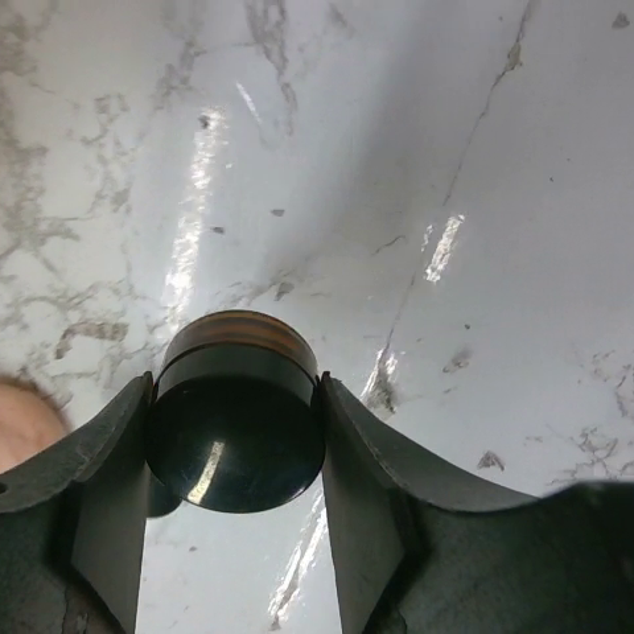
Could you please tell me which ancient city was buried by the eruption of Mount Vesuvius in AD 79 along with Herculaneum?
Pompeii
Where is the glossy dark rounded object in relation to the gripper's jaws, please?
Between the two jaws
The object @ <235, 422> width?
Somewhere near 4.1 cm.
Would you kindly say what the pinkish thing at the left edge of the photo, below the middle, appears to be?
It looks like a bit of bare skin, possibly part of a person's hand.
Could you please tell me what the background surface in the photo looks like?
Shiny white with grey-brown marble-like veining
